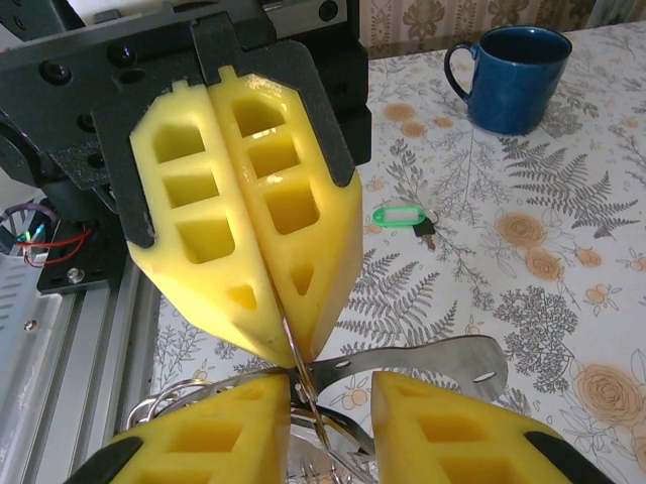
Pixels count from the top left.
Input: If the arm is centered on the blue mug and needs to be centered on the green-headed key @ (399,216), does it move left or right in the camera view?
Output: Left
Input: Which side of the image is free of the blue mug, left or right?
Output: Left
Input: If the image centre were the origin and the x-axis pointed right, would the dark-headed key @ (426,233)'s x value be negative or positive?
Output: Positive
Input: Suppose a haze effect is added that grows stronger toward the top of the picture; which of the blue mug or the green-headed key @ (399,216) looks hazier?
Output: The blue mug
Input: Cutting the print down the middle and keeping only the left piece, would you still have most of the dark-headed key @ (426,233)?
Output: No
